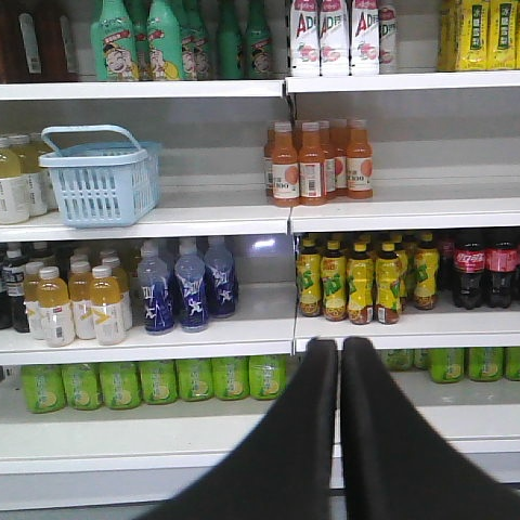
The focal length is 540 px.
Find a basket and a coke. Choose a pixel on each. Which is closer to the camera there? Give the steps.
Basket: pixel (105, 183), depth ~ 110.5 cm
Coke: pixel (469, 254), depth ~ 134.6 cm
Depths: 110.5 < 134.6
Closer: basket
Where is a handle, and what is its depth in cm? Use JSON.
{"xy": [115, 129], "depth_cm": 108.1}
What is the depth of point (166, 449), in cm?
128.3
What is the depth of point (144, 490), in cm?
131.3
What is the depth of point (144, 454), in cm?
126.9
